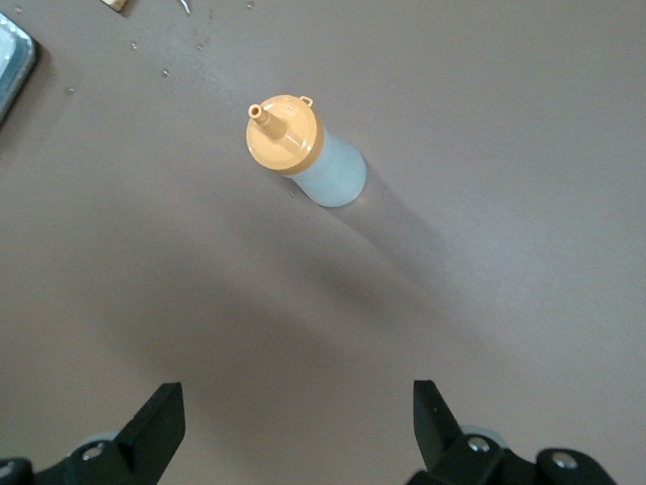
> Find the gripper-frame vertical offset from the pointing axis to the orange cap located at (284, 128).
125 millimetres up
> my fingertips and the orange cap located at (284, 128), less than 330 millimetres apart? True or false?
True
